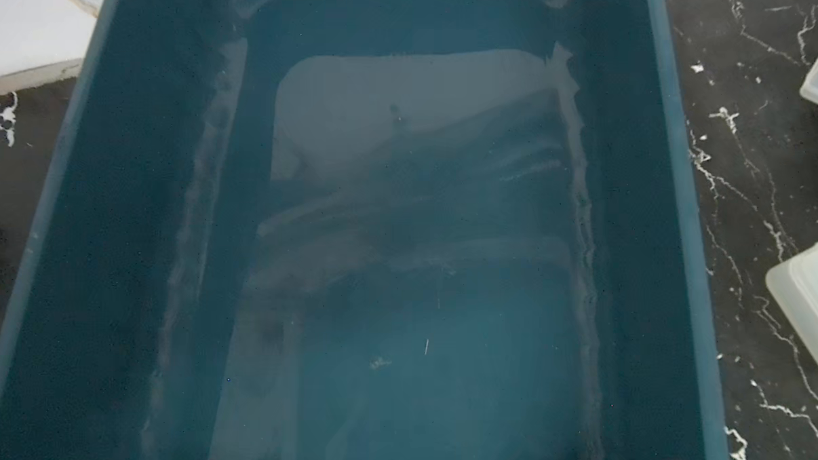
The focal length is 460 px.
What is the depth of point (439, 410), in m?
0.22
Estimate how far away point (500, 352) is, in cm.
22.4
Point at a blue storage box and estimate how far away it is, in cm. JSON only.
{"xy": [363, 284], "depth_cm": 23.7}
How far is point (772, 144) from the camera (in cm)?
25.4
